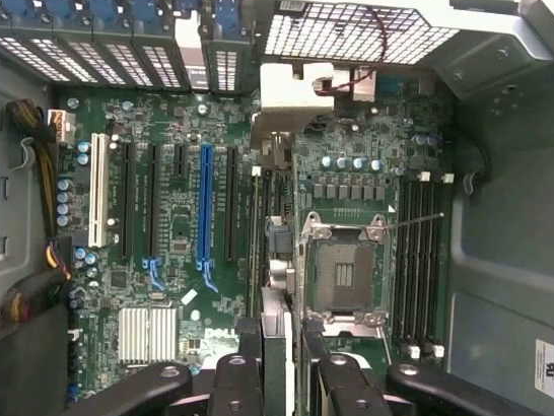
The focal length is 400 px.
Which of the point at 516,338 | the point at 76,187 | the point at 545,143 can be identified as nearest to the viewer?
the point at 545,143

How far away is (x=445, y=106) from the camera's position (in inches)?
13.33

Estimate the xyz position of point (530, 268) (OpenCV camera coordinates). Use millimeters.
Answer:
(158, 38, 251)

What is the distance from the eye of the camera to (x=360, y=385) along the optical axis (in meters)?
0.096

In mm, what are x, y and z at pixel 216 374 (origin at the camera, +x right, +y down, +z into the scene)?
(-15, 42, 100)

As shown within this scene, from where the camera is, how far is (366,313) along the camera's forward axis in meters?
0.331

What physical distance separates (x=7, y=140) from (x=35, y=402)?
0.165 m

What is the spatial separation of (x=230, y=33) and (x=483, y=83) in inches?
6.48

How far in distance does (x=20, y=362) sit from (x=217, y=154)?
19.0 centimetres

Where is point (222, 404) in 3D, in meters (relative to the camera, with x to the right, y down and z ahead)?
(-0.011, 0.041, 0.083)

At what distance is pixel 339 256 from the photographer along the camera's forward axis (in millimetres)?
328

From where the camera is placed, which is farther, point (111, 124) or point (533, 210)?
point (111, 124)

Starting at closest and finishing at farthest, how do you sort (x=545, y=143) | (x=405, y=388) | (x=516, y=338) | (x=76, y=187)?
1. (x=405, y=388)
2. (x=545, y=143)
3. (x=516, y=338)
4. (x=76, y=187)

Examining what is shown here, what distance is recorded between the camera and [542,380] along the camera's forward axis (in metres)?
0.238

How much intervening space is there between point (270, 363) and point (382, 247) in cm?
22.3

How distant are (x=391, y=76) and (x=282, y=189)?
123 mm

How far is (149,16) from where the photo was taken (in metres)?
0.196

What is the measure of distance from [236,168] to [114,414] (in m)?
0.241

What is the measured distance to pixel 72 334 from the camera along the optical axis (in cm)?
30.0

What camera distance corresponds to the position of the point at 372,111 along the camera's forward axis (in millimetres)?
321

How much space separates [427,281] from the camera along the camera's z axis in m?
0.338

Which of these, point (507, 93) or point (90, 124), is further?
point (90, 124)
